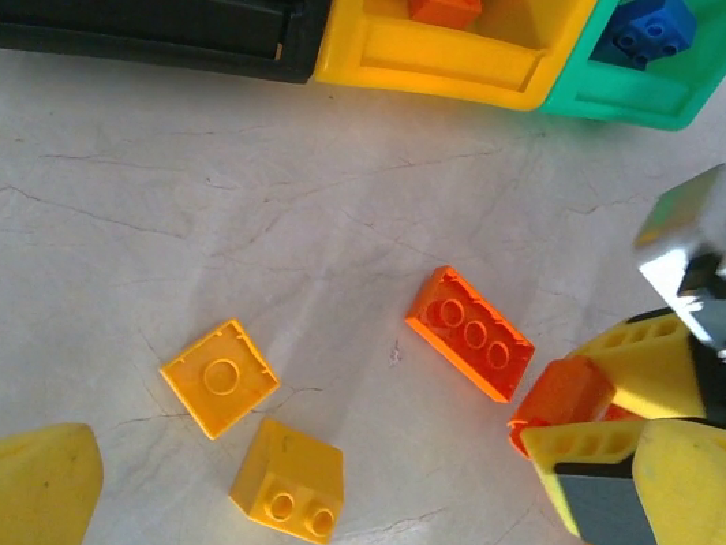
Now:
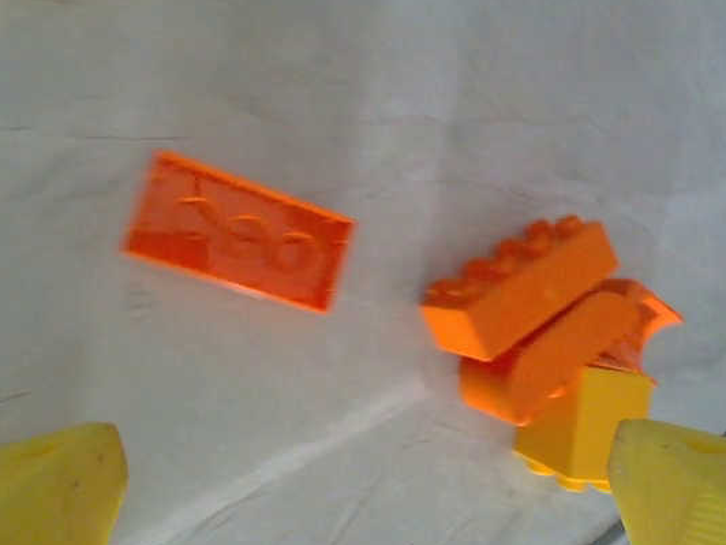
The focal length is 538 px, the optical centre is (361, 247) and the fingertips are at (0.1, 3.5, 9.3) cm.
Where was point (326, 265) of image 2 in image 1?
[514, 370]
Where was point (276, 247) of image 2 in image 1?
[488, 348]
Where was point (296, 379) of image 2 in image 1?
[468, 442]
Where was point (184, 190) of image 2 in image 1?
[449, 293]
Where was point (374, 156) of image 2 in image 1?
[541, 311]
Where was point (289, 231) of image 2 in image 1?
[497, 341]
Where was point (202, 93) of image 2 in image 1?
[461, 239]
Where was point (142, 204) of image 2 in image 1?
[428, 293]
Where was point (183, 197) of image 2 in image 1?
[447, 297]
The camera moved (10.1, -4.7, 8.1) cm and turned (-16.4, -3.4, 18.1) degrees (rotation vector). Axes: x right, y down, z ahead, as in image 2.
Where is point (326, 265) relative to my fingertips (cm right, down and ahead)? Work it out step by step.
Same point in image 1: (514, 370)
Lens distortion: small
Without the rotation = (514, 370) rotated by (16.4, 3.4, -18.1) degrees = (554, 158)
Shift in x = 554 − 326 = 228 px
Pixels from centre = 554 − 361 = 193 px
Depth = (focal length × move right − pixels from centre × move ahead) ÷ shift = (538 × 10.1 − 193 × 8.1) ÷ 228 = (5433.8 − 1563.3) ÷ 228 = 3870.5 ÷ 228 = 17.0 cm
Right of the camera = (x − centre x) × depth ÷ focal length = (326 − 361) × 17.0 ÷ 538 = -1.1 cm
Down from the camera = (y − centre y) × depth ÷ focal length = (265 − 247) × 17.0 ÷ 538 = 0.6 cm
Offset = (right, down, depth) − fingertips = (-1.1, 0.6, 17.0) − (0.1, 3.5, 9.3) = (-1.2, -2.9, 7.7) cm
If I closed now, would that point be between the fingertips? no
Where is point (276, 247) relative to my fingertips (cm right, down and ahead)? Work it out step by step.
Same point in image 1: (488, 348)
Lens distortion: small
Without the rotation = (488, 348) rotated by (16.4, 3.4, -18.1) degrees = (523, 145)
Shift in x = 523 − 276 = 247 px
Pixels from centre = 523 − 361 = 162 px
Depth = (focal length × move right − pixels from centre × move ahead) ÷ shift = (538 × 10.1 − 162 × 8.1) ÷ 247 = (5433.8 − 1312.2) ÷ 247 = 4121.6 ÷ 247 = 16.7 cm
Right of the camera = (x − centre x) × depth ÷ focal length = (276 − 361) × 16.7 ÷ 538 = -2.6 cm
Down from the camera = (y − centre y) × depth ÷ focal length = (247 − 247) × 16.7 ÷ 538 = 0.0 cm
Offset = (right, down, depth) − fingertips = (-2.6, 0.0, 16.7) − (0.1, 3.5, 9.3) = (-2.7, -3.5, 7.4) cm
If I closed now, would that point be between the fingertips? no
